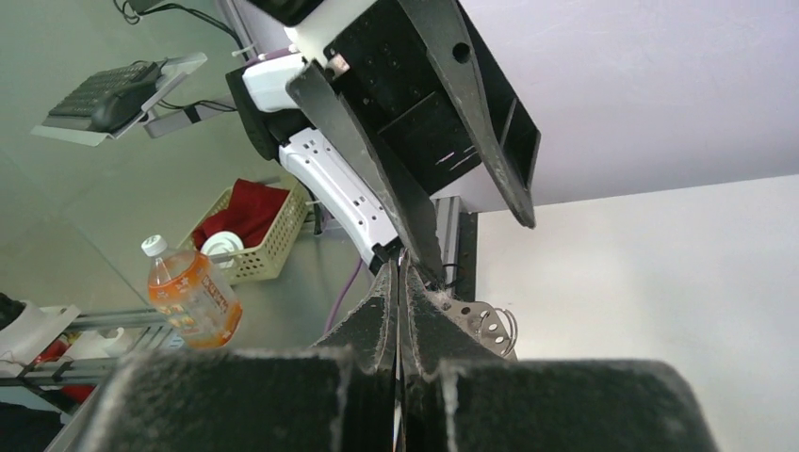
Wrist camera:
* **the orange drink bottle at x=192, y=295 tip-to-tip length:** 8 inches.
